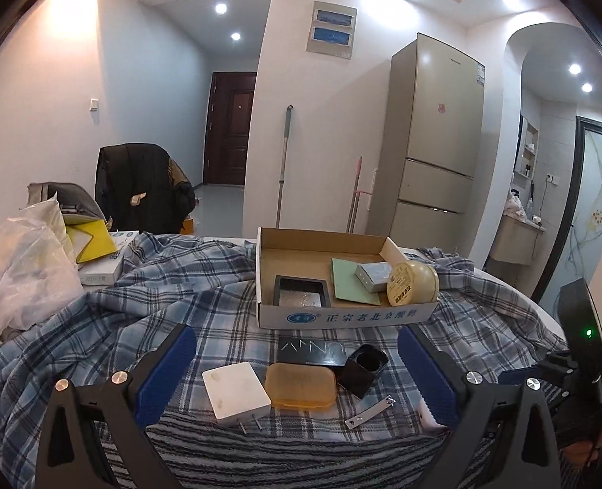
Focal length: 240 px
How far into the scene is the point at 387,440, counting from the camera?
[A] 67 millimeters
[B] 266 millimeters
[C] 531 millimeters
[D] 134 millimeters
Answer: [D]
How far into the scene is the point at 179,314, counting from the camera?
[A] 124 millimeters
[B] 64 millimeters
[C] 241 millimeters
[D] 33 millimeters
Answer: [C]
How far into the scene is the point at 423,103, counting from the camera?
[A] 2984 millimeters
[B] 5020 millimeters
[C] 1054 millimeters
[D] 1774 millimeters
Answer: [C]
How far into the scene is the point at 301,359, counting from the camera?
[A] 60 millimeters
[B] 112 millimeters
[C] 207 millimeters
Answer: [C]
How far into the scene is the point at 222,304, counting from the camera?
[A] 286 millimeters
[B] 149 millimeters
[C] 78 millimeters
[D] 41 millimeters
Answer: [A]
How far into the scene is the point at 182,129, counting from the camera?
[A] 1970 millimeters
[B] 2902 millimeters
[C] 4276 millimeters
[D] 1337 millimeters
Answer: [B]
